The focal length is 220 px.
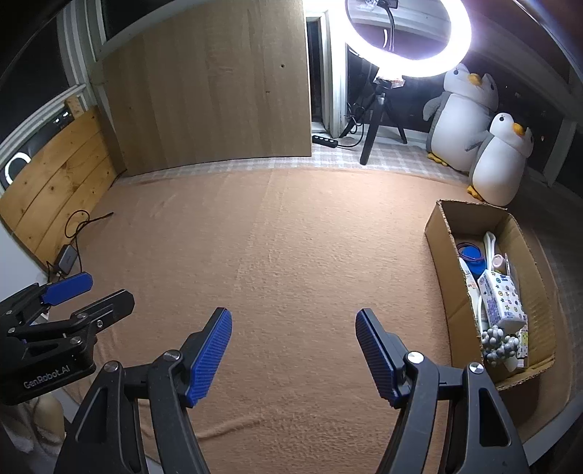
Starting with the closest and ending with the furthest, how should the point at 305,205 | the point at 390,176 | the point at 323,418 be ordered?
the point at 323,418 → the point at 305,205 → the point at 390,176

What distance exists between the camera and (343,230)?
327 mm

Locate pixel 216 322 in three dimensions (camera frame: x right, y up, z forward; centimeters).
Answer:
(-3.4, -3.2, 9.5)

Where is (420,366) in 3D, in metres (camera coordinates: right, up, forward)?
(0.047, -0.042, 0.064)

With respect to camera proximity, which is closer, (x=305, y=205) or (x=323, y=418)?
(x=323, y=418)

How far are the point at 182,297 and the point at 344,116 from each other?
0.52 m

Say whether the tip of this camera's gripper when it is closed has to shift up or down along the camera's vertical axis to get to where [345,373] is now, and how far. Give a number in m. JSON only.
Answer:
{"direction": "down", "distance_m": 0.094}

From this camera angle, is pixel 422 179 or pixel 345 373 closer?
pixel 345 373

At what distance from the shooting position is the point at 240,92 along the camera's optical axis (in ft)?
1.22

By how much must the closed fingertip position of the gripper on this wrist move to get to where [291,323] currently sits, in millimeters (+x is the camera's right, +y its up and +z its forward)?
(-2, -46, 123)

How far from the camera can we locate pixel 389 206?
351 millimetres

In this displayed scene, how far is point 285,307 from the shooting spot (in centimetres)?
26.5

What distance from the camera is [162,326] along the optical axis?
0.848 ft

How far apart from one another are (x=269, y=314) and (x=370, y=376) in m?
0.14

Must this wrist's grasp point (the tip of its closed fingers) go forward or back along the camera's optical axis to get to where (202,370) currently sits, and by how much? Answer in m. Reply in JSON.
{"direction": "back", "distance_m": 0.059}

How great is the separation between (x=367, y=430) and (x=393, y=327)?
0.410ft

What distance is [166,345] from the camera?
24.2 centimetres

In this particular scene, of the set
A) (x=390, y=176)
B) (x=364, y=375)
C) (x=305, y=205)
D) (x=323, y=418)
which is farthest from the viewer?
(x=390, y=176)

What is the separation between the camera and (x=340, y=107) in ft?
1.47

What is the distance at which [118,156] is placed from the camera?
0.52 meters

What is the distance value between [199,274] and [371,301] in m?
0.24

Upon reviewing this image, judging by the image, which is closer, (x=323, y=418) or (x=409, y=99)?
(x=323, y=418)

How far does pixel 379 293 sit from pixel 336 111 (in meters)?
0.43

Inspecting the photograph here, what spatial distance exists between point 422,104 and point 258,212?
0.51m

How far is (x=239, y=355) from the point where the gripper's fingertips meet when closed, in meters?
0.15

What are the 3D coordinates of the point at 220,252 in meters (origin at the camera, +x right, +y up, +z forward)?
(-0.107, 0.000, 0.323)

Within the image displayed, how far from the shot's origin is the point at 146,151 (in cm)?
48.0
